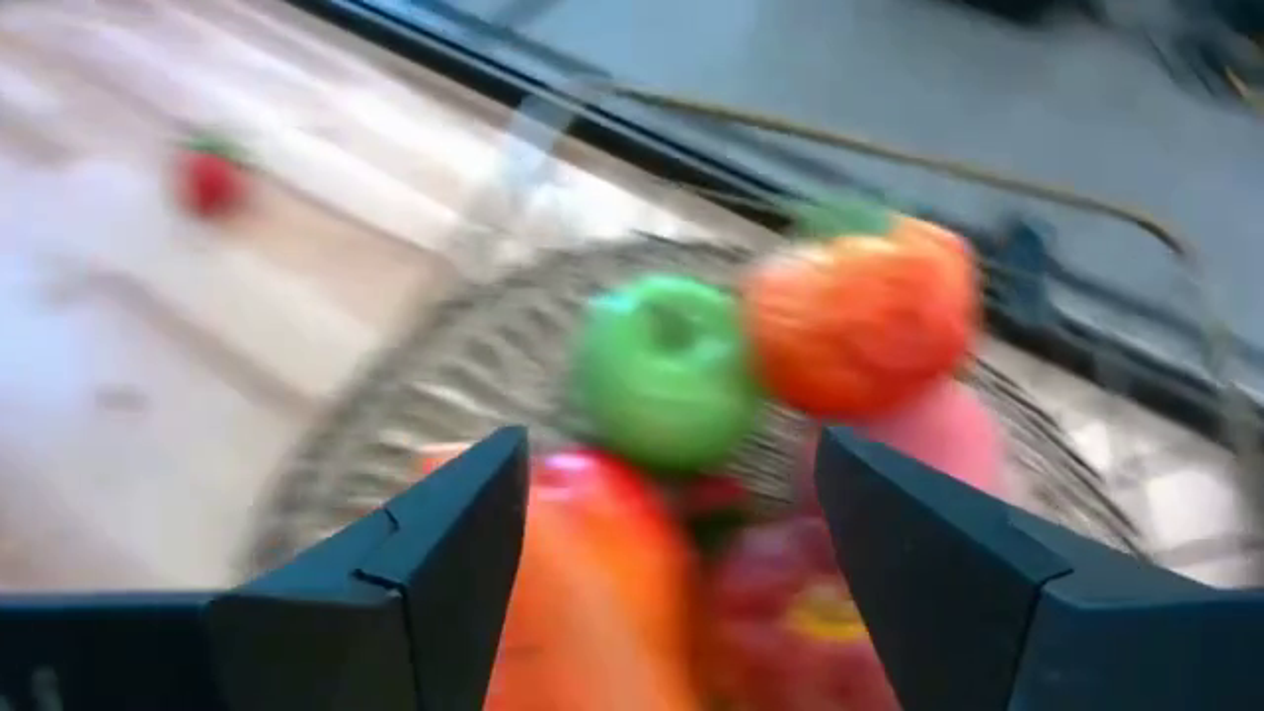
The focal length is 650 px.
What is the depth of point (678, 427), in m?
0.233
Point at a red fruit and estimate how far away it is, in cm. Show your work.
Location: (212, 178)
Endpoints: (211, 153), (211, 216)
Size in pixels = 216 - 153 = 63 px
True size ≈ 3.5 cm
Depth = focal length × true size / size in pixels = 650 × 3.5 / 63 = 36.1 cm
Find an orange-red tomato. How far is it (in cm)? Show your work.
Location: (858, 303)
Endpoints: (757, 355), (976, 290)
Size in pixels = √((976 - 757)² + (355 - 290)²) = 228 px
True size ≈ 7.5 cm
Depth = focal length × true size / size in pixels = 650 × 7.5 / 228 = 21.4 cm
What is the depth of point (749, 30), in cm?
191.7
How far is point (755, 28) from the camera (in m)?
1.926
